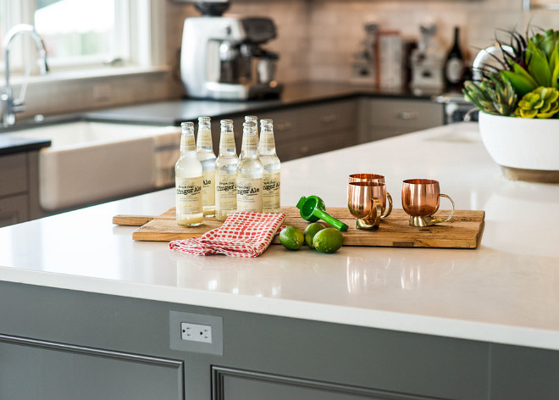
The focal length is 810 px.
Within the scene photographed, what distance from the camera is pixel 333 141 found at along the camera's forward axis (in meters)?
5.05

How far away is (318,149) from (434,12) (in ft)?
5.23

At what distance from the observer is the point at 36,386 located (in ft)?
5.37

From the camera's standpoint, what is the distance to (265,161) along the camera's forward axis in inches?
68.2

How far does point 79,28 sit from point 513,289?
11.8 ft

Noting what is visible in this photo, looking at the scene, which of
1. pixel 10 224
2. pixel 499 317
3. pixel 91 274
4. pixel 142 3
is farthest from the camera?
pixel 142 3

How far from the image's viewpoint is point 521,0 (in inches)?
216

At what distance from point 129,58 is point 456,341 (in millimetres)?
3793

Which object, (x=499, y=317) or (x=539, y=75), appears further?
(x=539, y=75)

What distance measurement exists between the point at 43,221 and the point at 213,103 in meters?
2.67

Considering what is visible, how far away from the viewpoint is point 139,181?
138 inches

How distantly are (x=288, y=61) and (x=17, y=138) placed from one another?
10.5ft

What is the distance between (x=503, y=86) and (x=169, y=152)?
1.72 metres

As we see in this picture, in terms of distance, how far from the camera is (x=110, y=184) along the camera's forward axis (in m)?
3.36

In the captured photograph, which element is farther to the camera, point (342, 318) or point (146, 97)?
point (146, 97)

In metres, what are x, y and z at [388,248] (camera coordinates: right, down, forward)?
(0.23, 0.10, 1.68)

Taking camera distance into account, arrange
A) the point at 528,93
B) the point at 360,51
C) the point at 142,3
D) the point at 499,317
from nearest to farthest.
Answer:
the point at 499,317 < the point at 528,93 < the point at 142,3 < the point at 360,51

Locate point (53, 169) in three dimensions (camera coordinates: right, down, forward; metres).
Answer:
(-0.87, -0.12, 3.10)

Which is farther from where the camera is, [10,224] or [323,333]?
[10,224]

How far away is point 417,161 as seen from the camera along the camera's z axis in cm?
278

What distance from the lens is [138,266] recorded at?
1.55 m

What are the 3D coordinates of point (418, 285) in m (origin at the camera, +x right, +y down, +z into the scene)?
(0.25, 0.15, 1.43)

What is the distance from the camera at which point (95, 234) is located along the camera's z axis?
1.80m
